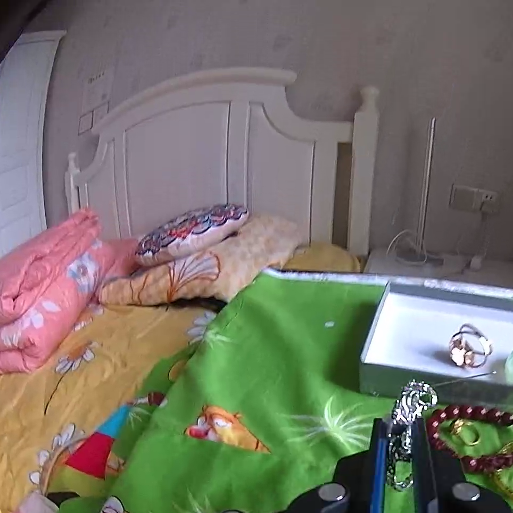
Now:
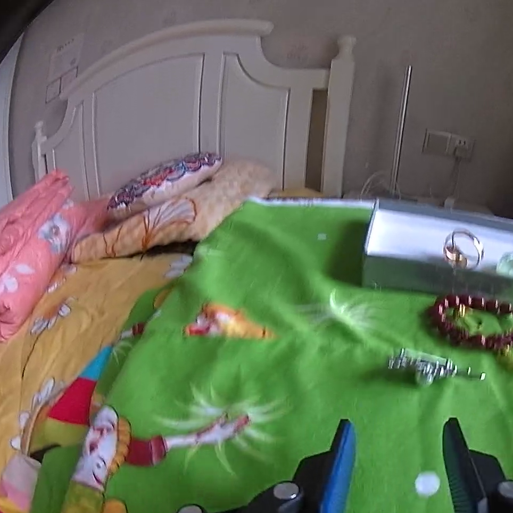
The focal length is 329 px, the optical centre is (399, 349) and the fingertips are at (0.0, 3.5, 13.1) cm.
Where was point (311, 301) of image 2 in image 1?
[306, 412]
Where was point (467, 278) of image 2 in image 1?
[470, 385]
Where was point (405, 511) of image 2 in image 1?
out of view
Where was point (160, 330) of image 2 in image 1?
[163, 425]
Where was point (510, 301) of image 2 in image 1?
[512, 411]
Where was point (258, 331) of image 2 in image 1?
[252, 442]
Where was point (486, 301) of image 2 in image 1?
[487, 412]
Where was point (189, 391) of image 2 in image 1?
[186, 496]
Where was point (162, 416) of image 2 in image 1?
out of view
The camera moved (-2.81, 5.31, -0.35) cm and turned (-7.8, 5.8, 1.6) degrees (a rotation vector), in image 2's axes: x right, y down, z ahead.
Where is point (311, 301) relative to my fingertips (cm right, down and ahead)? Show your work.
In image 1: (306, 412)
Lens distortion: small
With the camera's turn undone = (306, 412) rotated by (7.8, -5.8, -1.6) degrees = (272, 371)
Shift in y = 371 - 301 = 70 px
Pixels from centre = 371 - 349 = 22 px
Depth = (focal length × move down - pixels from centre × move ahead) / shift = (329 × 5.31 - 22 × (-0.35)) / 70 = (1746.99 - (-7.7)) / 70 = 1754.69 / 70 = 25.1 cm
Right of the camera ≈ -7.0 cm
Down from the camera ≈ -3.7 cm
From the fingertips = (right, down, depth) - fingertips = (-7.0, -3.7, 25.1) - (0.0, 3.5, 13.1) = (-7.0, -7.2, 12.0) cm
If I closed now, would that point be between the fingertips? no
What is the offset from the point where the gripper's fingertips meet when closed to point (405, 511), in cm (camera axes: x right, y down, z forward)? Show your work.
In image 1: out of view, so can't triangulate
Estimated depth ≈ 13.8 cm
Right of the camera ≈ 0.2 cm
Down from the camera ≈ 7.5 cm
From the fingertips = (right, down, depth) - fingertips = (0.2, 7.5, 13.8) - (0.0, 3.5, 13.1) = (0.2, 4.0, 0.7) cm
If I closed now, would that point be between the fingertips? no
